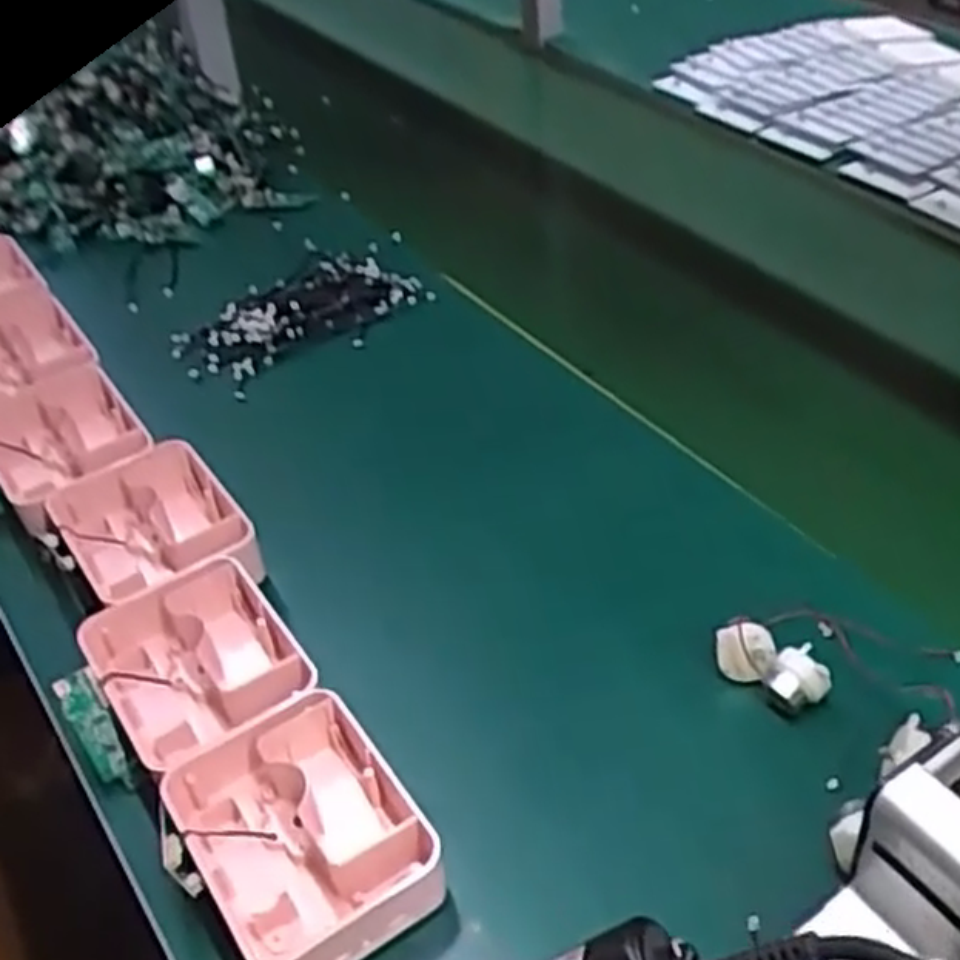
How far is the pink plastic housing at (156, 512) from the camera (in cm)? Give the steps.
Edges: (82, 572), (237, 502)
Physical span ≈ 11.0 cm
Span in the image = √((237 - 82)² + (572 - 502)²) = 170 px
Focal length ≈ 1100 px
Distance = focal length × physical span / span in the image = 1100 × 11.0 / 170 = 71.2 cm
